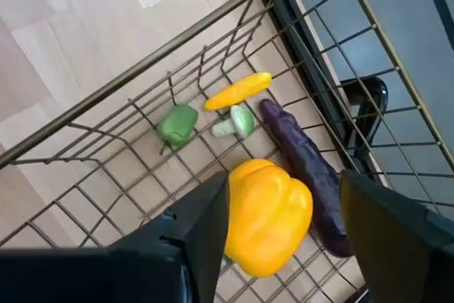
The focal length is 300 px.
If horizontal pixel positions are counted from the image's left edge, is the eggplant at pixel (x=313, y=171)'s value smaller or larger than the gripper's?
Larger

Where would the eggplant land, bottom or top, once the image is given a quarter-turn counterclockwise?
Top

